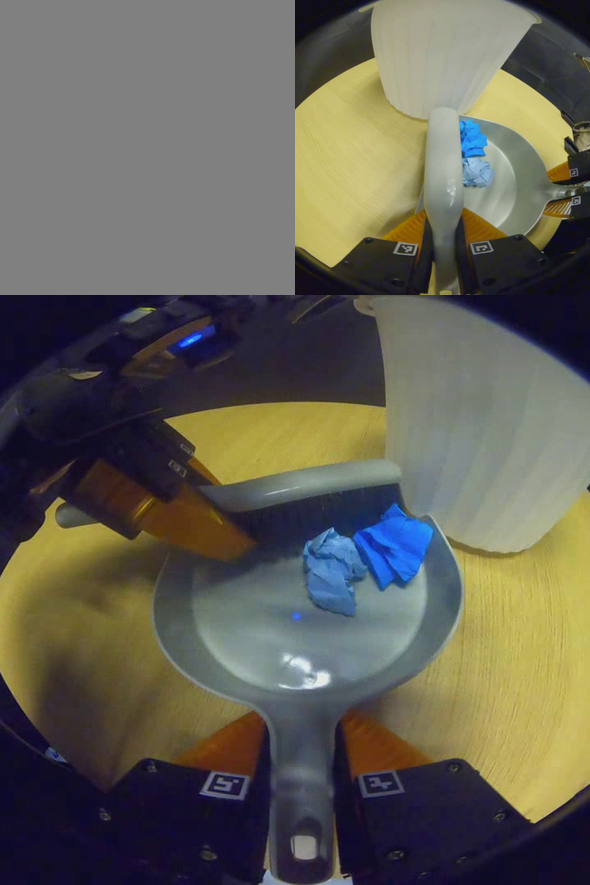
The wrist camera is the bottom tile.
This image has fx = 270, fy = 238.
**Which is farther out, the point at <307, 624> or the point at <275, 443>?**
the point at <275, 443>

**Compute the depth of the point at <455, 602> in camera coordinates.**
around 127 mm

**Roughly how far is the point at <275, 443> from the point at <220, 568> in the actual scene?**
around 315 mm

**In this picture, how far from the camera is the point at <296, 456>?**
around 351 mm

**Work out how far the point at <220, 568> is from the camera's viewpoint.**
around 190 mm

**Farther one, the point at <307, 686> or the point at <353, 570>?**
the point at <353, 570>

